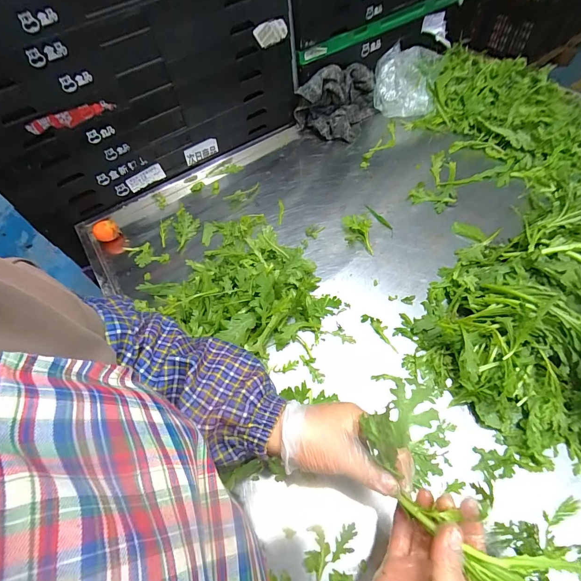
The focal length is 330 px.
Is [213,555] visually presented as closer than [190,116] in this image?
Yes

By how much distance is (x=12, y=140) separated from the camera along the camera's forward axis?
0.51m

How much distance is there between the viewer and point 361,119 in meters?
0.79

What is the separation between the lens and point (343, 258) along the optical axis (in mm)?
576

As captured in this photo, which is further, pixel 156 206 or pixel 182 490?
pixel 156 206

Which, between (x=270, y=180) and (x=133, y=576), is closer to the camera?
(x=133, y=576)

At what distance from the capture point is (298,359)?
485mm

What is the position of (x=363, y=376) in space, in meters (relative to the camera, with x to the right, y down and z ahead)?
(0.103, 0.122, 0.467)

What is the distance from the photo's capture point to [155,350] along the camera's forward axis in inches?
13.00

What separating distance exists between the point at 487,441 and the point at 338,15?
31.89 inches

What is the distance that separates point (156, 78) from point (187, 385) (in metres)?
0.55

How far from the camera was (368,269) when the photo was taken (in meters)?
0.56

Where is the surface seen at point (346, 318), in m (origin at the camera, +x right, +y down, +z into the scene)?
(0.087, 0.044, 0.517)

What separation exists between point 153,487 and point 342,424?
17.2 cm

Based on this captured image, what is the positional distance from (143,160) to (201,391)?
1.738 feet

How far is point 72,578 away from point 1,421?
72 mm

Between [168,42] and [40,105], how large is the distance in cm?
22.9

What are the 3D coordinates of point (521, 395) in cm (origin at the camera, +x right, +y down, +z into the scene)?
(28.5, 13.0, 40.8)

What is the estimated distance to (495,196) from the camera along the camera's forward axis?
62.3cm

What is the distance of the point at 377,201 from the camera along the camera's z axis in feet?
2.12

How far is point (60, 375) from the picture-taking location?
193mm

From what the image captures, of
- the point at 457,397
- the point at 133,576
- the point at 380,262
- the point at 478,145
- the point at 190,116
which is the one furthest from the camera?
the point at 478,145

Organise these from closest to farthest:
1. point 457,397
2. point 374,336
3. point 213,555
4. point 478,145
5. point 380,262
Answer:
1. point 213,555
2. point 457,397
3. point 374,336
4. point 380,262
5. point 478,145
